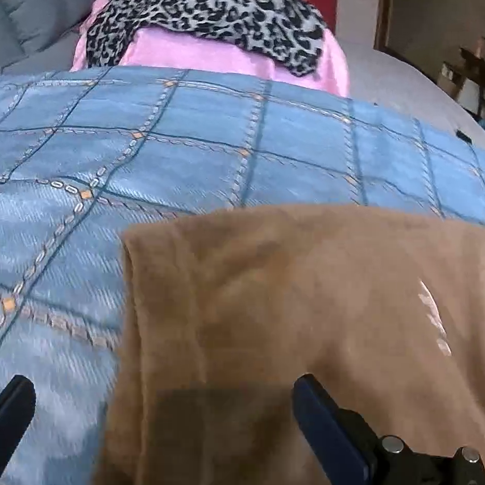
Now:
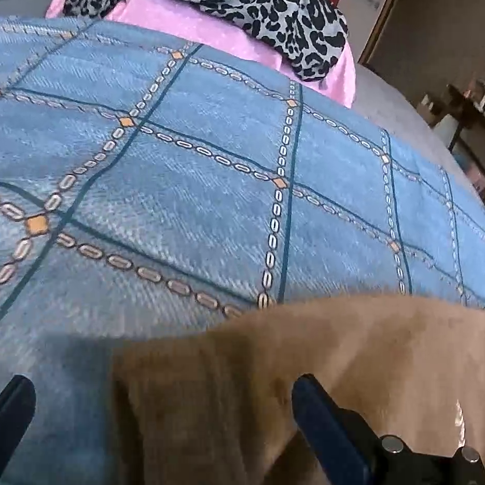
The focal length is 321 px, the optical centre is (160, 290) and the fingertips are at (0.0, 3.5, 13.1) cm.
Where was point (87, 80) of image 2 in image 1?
[109, 113]
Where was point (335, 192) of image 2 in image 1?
[294, 151]
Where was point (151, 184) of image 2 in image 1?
[153, 167]
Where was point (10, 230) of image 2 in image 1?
[71, 199]
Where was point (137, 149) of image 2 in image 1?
[145, 149]
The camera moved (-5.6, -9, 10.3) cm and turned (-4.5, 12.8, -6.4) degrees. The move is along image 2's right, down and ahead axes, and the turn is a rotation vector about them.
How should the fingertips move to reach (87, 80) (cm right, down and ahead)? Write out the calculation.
Match in image 1: (109, 113)
Lens distortion: too large to triangulate
Depth ≈ 24.5 cm
Right of the camera ≈ -6.7 cm
Down from the camera ≈ -19.4 cm
From the fingertips = (right, down, depth) − fingertips = (-6.7, -19.4, 24.5) − (0.0, 3.5, 13.1) = (-6.7, -22.9, 11.4) cm
Between the fingers? no
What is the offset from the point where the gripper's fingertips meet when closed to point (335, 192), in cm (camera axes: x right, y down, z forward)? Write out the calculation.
Match in image 1: (294, 151)
Lens distortion: large, but it mostly cancels out here
Corrected for the turn = (294, 151) rotated by (4.5, -12.8, 6.4) degrees = (234, 143)
Disparity in x = 234 − 335 = -101 px
Pixels from centre = 234 − 160 = 74 px
Depth = (focal length × move right − pixels from centre × move ahead) ÷ disparity = (321 × (-5.6) − 74 × 10.3) ÷ (-101) = (-1797.6 − 762.2) ÷ (-101) = -2559.8 ÷ (-101) = 25.3 cm
Right of the camera ≈ 16.1 cm
Down from the camera ≈ -9.0 cm
From the fingertips = (right, down, depth) − fingertips = (16.1, -9.0, 25.3) − (0.0, 3.5, 13.1) = (16.1, -12.5, 12.2) cm
Between the fingers? no
